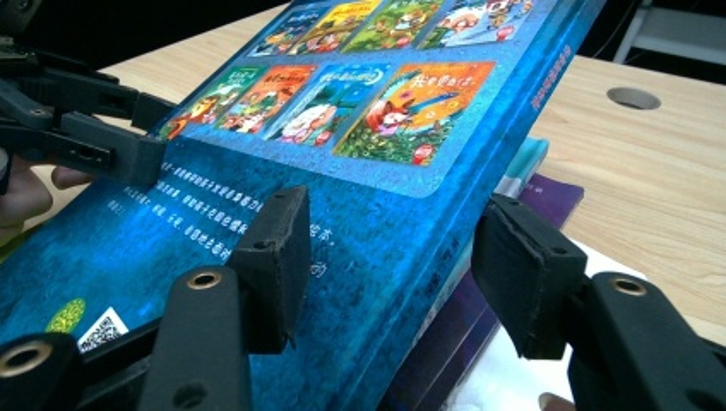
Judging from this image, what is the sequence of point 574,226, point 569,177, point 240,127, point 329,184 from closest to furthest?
point 329,184 → point 240,127 → point 574,226 → point 569,177

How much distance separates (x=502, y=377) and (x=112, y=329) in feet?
0.465

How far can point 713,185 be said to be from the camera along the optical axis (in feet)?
0.937

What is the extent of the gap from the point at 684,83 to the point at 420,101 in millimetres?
460

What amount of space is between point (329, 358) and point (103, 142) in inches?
5.98

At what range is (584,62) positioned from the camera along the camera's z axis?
0.457 metres

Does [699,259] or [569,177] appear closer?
[699,259]

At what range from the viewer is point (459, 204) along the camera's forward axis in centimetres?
8.7

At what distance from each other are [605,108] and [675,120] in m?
0.061

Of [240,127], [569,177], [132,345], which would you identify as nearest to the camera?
[132,345]

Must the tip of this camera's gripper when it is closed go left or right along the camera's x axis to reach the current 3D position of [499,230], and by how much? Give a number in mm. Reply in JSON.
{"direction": "right", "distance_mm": 22}

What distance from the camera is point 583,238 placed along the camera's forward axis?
249 millimetres

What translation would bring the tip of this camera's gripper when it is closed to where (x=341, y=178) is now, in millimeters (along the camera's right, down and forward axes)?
(-15, -15, 2)

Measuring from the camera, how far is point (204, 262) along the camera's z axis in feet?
0.399

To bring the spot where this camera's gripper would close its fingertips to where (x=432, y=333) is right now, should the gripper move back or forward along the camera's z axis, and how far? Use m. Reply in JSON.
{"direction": "forward", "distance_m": 0.039}

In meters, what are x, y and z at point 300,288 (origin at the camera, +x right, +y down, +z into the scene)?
(-0.013, 0.018, 0.081)

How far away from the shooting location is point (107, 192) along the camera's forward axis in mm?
202

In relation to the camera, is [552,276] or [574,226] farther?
[574,226]

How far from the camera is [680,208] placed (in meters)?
0.269

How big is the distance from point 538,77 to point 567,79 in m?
0.387

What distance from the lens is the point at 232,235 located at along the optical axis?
12.6 centimetres

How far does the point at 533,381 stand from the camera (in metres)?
0.145

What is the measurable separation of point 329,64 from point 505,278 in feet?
0.469

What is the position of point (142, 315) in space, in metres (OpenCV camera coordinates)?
(-0.069, 0.035, 0.117)

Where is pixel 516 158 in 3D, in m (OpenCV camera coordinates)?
(0.083, -0.025, 0.201)

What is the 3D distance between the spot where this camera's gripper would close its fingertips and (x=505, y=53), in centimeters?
6.4

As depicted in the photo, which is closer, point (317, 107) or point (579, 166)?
point (317, 107)
